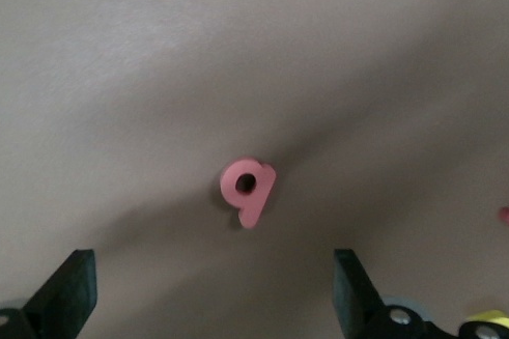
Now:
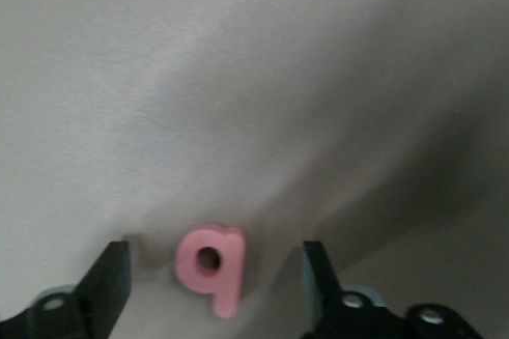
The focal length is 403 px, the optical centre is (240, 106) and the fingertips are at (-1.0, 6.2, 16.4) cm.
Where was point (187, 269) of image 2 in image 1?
[228, 185]
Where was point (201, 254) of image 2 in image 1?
[242, 178]
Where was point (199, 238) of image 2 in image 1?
[244, 166]
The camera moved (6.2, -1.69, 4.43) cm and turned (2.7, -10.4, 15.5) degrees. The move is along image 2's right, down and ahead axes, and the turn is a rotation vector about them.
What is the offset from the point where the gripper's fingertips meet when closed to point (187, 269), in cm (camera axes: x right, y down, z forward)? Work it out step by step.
Match in image 1: (228, 185)
Lens distortion: small
Corrected for the turn = (228, 185) rotated by (-2.7, 10.4, -15.5) degrees = (326, 196)
Parallax in x = 326 - 187 = 139 px
Pixels from centre = 326 - 240 = 86 px
Depth = (focal length · move right - pixels from centre · move ahead) / parallax = (403 · 6.2 - 86 · 4.43) / 139 = (2498.6 - 380.98) / 139 = 2117.62 / 139 = 15.2 cm
Right of the camera = (x - centre x) · depth / focal length = (187 - 240) · 15.2 / 403 = -2.0 cm
Down from the camera = (y - centre y) · depth / focal length = (269 - 106) · 15.2 / 403 = 6.1 cm
From the fingertips = (right, down, depth) - fingertips = (-2.0, 6.1, 15.2) - (-1.0, 6.2, 16.4) = (-1.0, -0.1, -1.2) cm
Between the fingers? yes
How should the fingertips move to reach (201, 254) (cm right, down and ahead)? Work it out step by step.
Match in image 1: (242, 178)
Lens distortion: small
Corrected for the turn = (242, 178) rotated by (-2.7, 10.4, -15.5) degrees = (338, 186)
Parallax in x = 338 - 201 = 137 px
Pixels from centre = 338 - 240 = 98 px
Depth = (focal length · move right - pixels from centre · move ahead) / parallax = (403 · 6.2 - 98 · 4.43) / 137 = (2498.6 - 434.14) / 137 = 2064.46 / 137 = 15.1 cm
Right of the camera = (x - centre x) · depth / focal length = (201 - 240) · 15.1 / 403 = -1.5 cm
Down from the camera = (y - centre y) · depth / focal length = (254 - 106) · 15.1 / 403 = 5.5 cm
From the fingertips = (right, down, depth) - fingertips = (-1.5, 5.5, 15.1) - (-1.0, 6.2, 16.4) = (-0.5, -0.7, -1.3) cm
Between the fingers? yes
